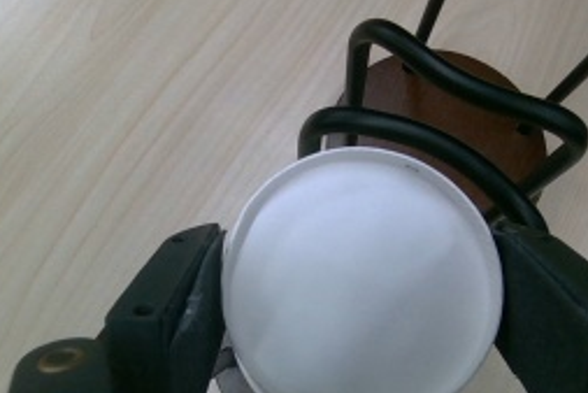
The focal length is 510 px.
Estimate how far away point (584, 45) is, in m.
0.27
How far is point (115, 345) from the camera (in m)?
0.07
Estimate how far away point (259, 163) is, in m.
0.25
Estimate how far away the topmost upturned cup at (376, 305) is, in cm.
9.1
